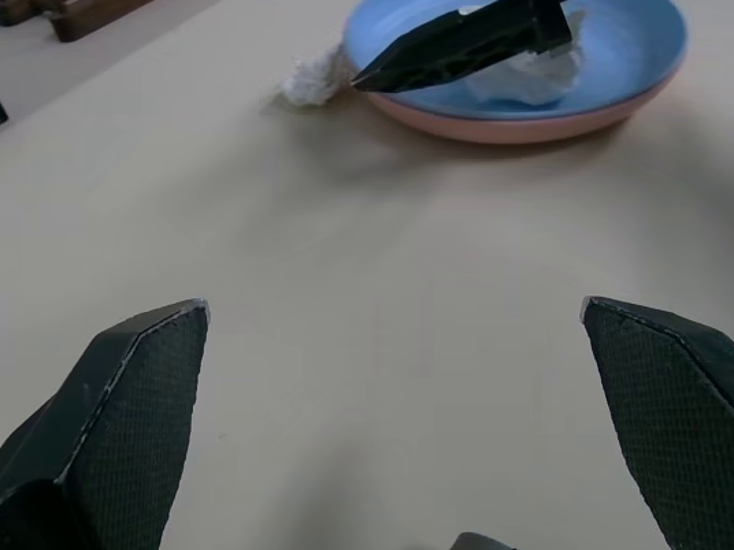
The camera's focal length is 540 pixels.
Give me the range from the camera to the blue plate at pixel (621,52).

12.5 inches

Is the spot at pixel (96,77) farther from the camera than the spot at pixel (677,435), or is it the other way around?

The spot at pixel (96,77)

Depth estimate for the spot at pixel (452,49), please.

9.1 inches

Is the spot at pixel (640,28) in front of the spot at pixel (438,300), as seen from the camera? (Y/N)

N

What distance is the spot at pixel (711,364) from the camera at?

2.8 inches

